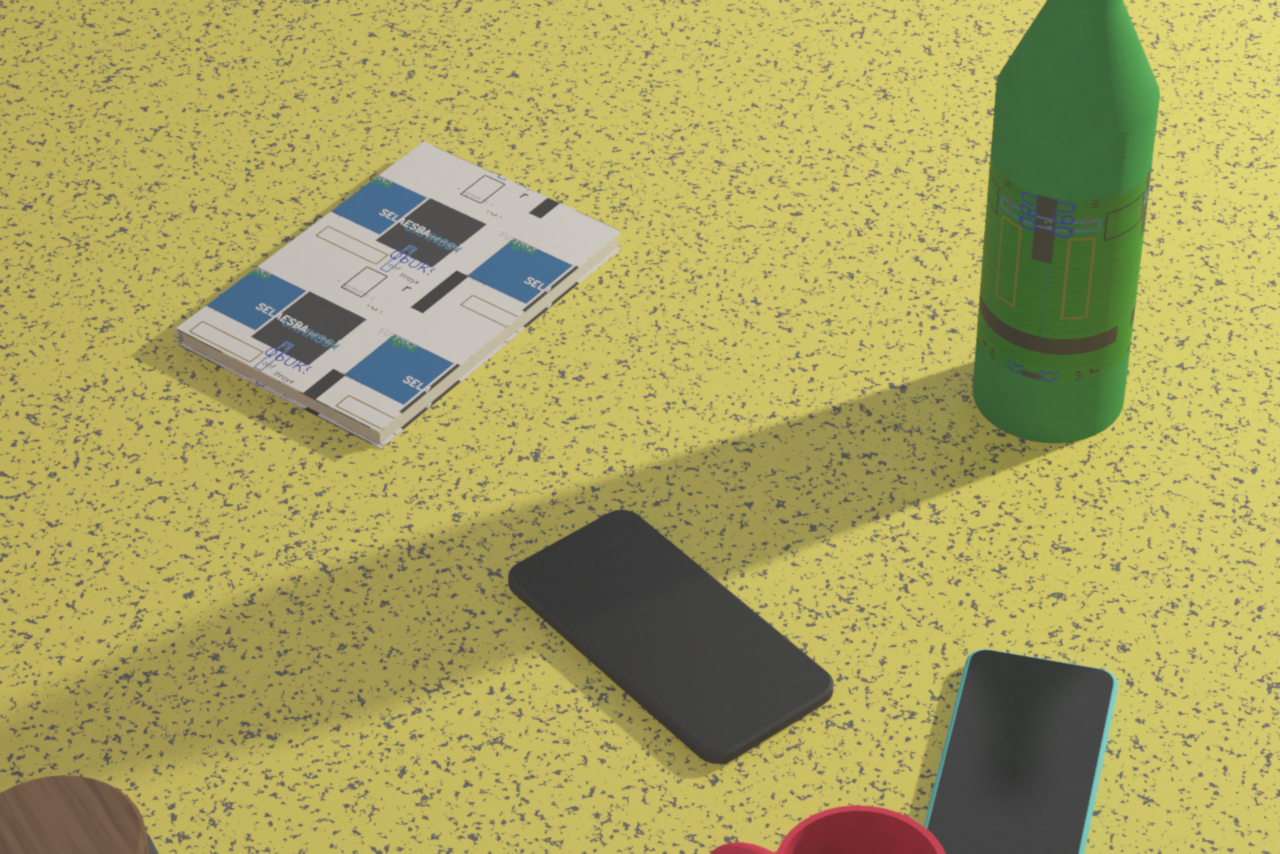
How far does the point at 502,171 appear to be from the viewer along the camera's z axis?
1804 millimetres

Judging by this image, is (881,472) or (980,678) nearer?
(980,678)

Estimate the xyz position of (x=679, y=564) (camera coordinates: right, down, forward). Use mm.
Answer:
(19, 65, 1558)

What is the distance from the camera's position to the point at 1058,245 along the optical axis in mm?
1552

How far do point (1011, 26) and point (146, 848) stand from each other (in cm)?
85.7

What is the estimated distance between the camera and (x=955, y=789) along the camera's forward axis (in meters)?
1.449

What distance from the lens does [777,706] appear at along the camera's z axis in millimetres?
1488

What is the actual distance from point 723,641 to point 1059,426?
0.222m

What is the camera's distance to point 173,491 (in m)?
1.611

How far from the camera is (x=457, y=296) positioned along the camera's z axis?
1.704 meters

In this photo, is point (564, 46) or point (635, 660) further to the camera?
point (564, 46)

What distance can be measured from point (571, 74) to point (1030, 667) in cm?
52.6

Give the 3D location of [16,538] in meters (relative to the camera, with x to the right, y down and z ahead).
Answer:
(-0.299, 0.053, 1.587)

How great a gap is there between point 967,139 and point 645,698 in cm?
46.8

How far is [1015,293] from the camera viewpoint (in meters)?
1.582

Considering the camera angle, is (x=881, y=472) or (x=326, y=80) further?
(x=326, y=80)

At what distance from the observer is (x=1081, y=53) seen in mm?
1498
